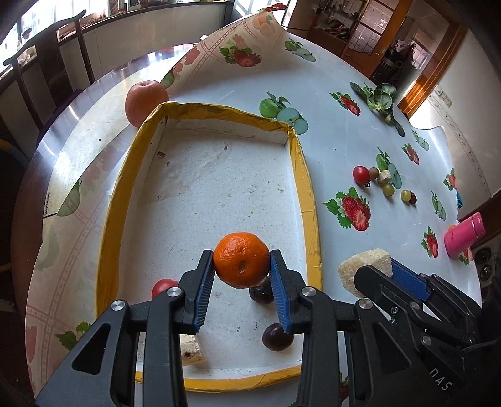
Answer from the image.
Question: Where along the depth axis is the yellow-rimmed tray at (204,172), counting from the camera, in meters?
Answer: 0.228 meters from the camera.

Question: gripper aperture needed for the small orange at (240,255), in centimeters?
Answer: It's about 3.3 centimeters across.

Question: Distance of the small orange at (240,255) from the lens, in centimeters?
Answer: 10.7 centimeters from the camera.

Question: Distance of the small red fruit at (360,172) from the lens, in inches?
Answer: Roughly 10.4 inches.

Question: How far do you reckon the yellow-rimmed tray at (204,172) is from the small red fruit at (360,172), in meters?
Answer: Estimated: 0.241 meters.

